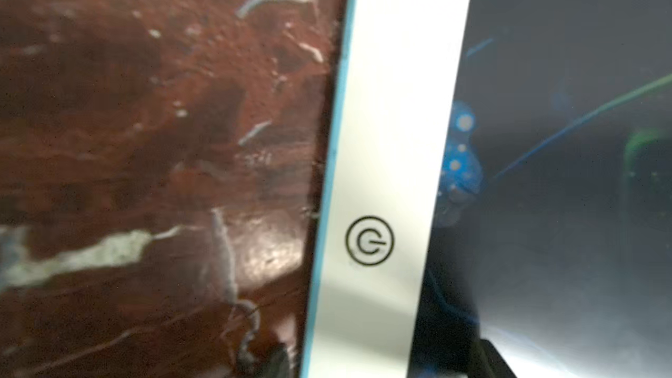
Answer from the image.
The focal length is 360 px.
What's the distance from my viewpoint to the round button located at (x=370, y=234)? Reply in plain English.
Estimated at 9.8 centimetres.
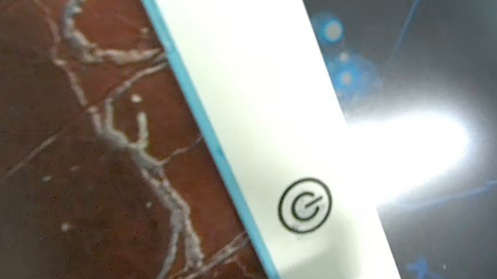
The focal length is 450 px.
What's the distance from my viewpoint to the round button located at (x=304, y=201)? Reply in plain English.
Estimated at 10.5 centimetres.
